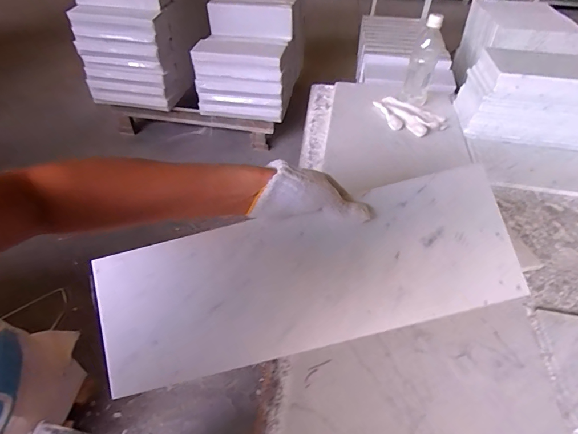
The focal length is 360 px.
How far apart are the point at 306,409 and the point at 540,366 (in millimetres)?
295

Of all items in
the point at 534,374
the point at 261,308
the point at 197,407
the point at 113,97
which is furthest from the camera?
the point at 113,97

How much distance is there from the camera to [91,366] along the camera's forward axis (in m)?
1.189

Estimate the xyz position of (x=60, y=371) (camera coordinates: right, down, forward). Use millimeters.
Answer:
(-628, 425, 1000)

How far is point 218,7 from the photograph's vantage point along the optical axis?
89.23 inches

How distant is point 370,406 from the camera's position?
0.408m

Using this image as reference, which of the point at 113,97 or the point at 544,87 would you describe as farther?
the point at 113,97

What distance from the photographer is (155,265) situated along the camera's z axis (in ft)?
1.355

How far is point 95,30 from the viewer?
79.77 inches

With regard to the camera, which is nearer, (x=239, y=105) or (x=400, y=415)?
(x=400, y=415)

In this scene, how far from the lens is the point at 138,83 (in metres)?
2.161

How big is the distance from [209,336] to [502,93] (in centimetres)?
76.0

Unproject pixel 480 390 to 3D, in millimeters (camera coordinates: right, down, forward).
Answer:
(224, 203, 426)

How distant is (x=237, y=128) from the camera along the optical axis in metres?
2.192

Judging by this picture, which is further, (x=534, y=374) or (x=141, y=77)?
(x=141, y=77)

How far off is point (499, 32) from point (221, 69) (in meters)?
1.626

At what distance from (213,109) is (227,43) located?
1.240 ft

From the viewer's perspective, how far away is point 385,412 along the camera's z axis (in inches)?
15.91

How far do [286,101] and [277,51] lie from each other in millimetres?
312

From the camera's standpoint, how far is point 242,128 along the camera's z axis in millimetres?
2214

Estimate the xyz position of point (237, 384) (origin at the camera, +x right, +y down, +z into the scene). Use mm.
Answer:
(-168, 542, 1177)

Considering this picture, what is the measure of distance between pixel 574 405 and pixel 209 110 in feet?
6.786

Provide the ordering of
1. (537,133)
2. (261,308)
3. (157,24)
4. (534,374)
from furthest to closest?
(157,24), (537,133), (534,374), (261,308)
